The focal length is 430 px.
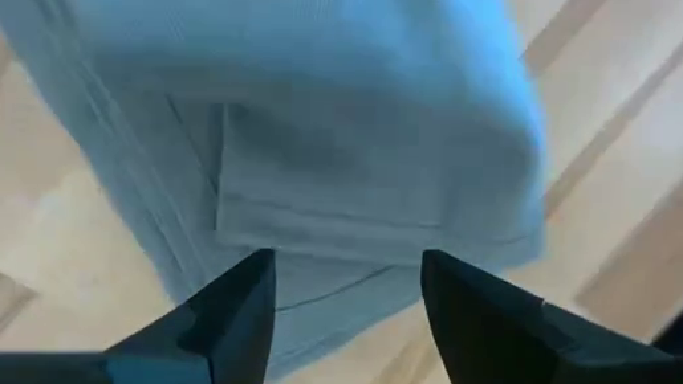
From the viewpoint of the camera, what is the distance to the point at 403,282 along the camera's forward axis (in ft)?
0.51

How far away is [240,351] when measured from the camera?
0.227ft

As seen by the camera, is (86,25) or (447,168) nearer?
(86,25)

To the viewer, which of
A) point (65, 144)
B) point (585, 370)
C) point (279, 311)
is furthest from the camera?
point (279, 311)

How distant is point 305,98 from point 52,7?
6.9 centimetres

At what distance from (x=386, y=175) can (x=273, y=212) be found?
0.04 m

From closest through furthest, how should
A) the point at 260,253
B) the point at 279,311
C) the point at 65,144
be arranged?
the point at 260,253 → the point at 65,144 → the point at 279,311

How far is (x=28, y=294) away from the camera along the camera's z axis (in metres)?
0.13

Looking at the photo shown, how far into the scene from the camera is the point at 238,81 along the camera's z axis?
0.381ft

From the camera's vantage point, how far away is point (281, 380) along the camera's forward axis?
157 mm

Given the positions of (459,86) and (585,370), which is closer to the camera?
(585,370)

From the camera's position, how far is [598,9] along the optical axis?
0.479 feet

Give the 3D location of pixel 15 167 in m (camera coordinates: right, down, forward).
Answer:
(-0.094, -0.007, 0.118)

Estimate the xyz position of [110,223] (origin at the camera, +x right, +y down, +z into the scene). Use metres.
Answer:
(-0.071, 0.010, 0.128)

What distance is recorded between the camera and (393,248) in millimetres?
148

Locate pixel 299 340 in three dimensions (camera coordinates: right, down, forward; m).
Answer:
(-0.015, 0.054, 0.154)

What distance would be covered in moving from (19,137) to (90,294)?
5.2 cm

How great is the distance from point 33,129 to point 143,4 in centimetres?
4.9

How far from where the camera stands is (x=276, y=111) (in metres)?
0.12

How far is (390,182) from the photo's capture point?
5.48 inches

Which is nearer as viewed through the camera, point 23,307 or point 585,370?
point 585,370

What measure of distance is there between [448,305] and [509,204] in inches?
2.73

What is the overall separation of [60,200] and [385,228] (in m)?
0.10
